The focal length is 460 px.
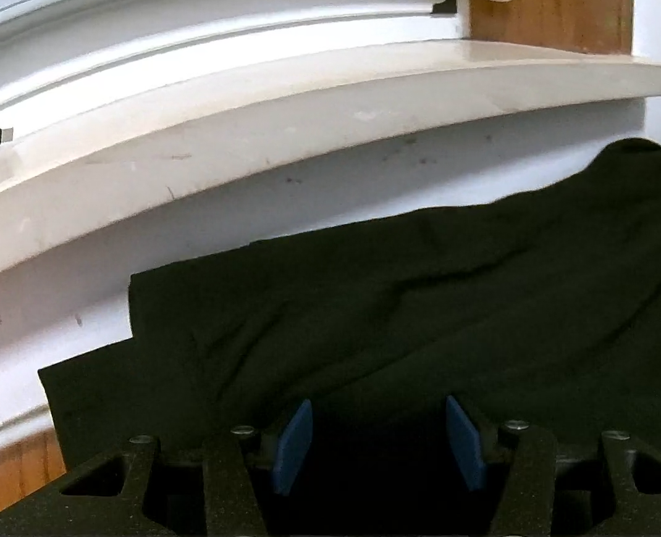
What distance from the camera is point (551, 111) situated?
0.28 meters

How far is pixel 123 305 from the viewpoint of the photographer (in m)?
0.20

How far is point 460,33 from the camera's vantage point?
1.066 feet

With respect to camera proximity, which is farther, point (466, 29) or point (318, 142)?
point (466, 29)

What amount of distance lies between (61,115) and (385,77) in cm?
17.5

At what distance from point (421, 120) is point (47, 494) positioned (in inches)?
7.21

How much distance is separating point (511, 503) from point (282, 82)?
173 mm

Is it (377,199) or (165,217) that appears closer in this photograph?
(165,217)

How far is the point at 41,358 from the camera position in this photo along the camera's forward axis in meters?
0.18

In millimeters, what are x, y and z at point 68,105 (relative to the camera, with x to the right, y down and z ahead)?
(-145, -91, 216)

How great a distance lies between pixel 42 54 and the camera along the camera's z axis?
0.20 meters

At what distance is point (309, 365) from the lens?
6.68 inches

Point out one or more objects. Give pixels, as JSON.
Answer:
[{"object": "pale window sill", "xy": [307, 113]}, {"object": "black garment", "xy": [492, 311]}]

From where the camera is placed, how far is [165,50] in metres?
0.23

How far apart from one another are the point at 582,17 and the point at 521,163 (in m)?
0.12

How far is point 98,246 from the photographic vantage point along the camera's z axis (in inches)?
7.22

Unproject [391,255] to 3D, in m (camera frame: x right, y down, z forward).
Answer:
(0.028, -0.006, 0.211)
